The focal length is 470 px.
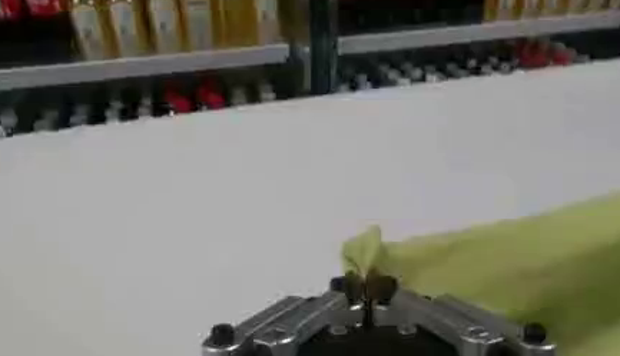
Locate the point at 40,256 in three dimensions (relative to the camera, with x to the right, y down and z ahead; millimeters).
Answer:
(-191, 56, 346)

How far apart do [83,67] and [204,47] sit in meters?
0.245

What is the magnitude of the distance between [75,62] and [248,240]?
812 millimetres

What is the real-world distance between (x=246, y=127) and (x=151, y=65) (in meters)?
0.580

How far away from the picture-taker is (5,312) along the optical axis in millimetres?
301

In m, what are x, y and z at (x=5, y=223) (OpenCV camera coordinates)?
(-0.239, 0.036, 0.382)

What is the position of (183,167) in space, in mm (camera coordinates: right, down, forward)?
(-117, -10, 450)

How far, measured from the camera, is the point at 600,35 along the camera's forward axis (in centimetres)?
138.1

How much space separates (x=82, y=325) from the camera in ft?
0.950

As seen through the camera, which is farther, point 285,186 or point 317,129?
point 317,129

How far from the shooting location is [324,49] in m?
0.989

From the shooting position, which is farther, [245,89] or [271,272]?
[245,89]

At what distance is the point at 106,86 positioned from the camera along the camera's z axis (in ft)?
4.013

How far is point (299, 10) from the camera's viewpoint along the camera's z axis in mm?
974

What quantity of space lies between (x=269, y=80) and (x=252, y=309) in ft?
3.322

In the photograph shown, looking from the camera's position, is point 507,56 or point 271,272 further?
point 507,56

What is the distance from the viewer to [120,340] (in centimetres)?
27.8

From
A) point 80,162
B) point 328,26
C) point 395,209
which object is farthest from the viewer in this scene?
point 328,26

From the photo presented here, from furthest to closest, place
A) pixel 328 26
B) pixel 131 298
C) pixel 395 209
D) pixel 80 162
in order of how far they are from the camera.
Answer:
pixel 328 26 → pixel 80 162 → pixel 395 209 → pixel 131 298

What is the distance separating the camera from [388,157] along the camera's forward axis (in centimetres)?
45.6

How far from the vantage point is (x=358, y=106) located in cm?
56.7

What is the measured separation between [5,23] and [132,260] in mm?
844

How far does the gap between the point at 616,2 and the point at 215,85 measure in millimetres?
1120
